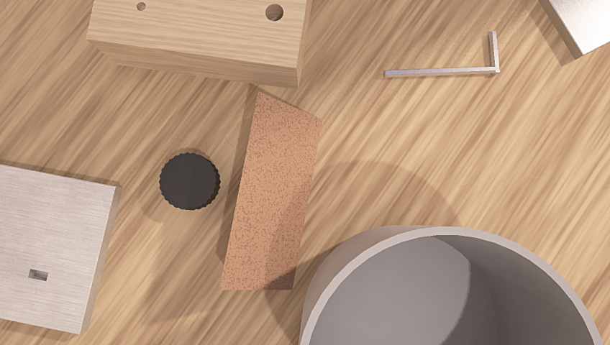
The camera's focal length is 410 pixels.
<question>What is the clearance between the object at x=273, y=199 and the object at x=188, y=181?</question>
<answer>2 centimeters</answer>
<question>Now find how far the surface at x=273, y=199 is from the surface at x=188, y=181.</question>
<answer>6 centimeters</answer>
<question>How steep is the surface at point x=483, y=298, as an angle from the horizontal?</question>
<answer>0 deg</answer>
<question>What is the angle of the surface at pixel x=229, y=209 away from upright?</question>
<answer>90 deg</answer>
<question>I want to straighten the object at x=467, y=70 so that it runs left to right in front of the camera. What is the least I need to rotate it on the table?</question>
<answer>2 deg</answer>
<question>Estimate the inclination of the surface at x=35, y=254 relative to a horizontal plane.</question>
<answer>0 deg</answer>
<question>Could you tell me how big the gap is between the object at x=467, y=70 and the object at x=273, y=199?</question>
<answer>5 centimeters</answer>
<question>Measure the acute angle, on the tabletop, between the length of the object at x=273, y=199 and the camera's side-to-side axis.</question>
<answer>80 deg</answer>
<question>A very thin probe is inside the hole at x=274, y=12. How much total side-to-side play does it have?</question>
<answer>1 centimeter</answer>
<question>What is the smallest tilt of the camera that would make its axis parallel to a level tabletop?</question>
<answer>83 deg</answer>
